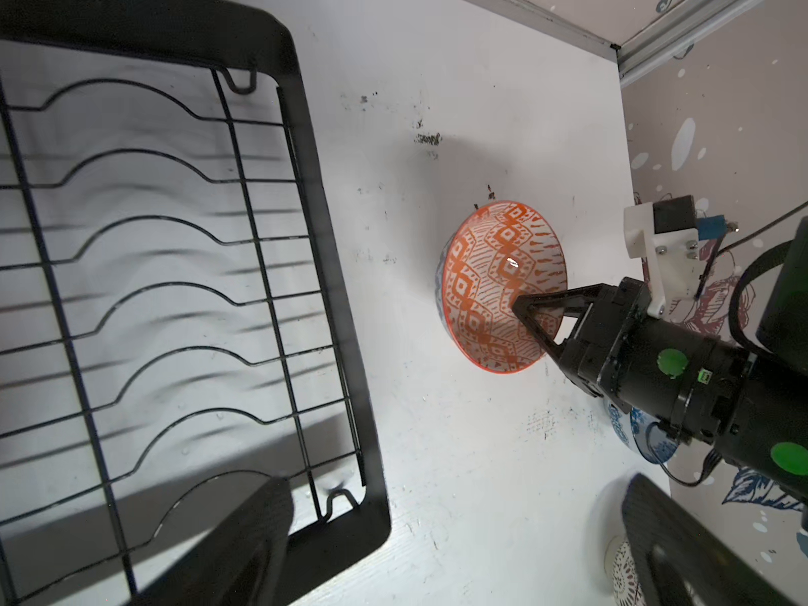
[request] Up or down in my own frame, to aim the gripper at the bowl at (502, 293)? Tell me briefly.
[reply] Move the gripper down.
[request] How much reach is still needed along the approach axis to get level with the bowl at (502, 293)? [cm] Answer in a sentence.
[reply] Measured along the approach axis, the fingertips are short of the bowl at (502, 293) by 20 cm.
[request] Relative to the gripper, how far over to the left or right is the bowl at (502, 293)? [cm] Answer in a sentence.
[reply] The sideways correction needed to align the end effector with the bowl at (502, 293) is 4 cm to the right.
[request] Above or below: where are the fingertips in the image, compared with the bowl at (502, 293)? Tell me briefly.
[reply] The fingertips appear below the bowl at (502, 293) in the image.
